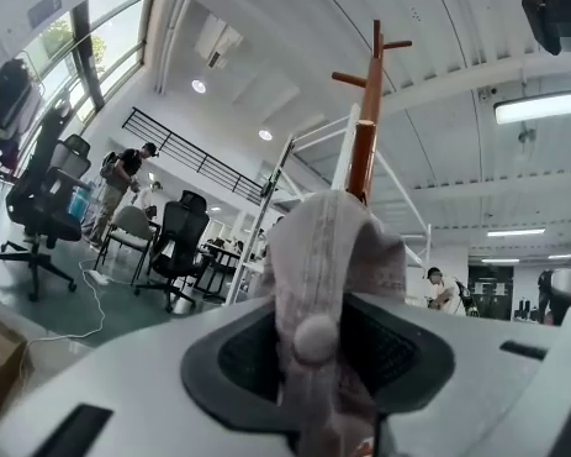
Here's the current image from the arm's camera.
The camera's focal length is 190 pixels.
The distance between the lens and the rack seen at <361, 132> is 0.23 m.
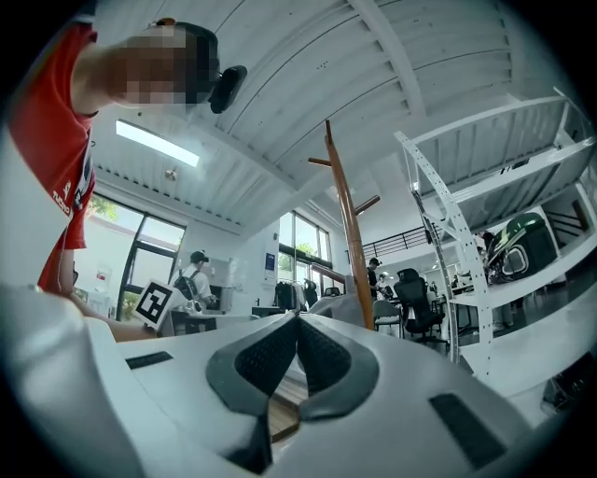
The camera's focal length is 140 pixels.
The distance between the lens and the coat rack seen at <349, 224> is 0.29 m.
